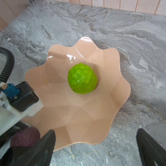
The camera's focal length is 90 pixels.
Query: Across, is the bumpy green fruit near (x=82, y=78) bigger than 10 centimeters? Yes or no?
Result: No.
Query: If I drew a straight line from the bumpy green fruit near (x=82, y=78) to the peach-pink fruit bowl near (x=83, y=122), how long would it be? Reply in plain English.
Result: ~9.3 centimeters
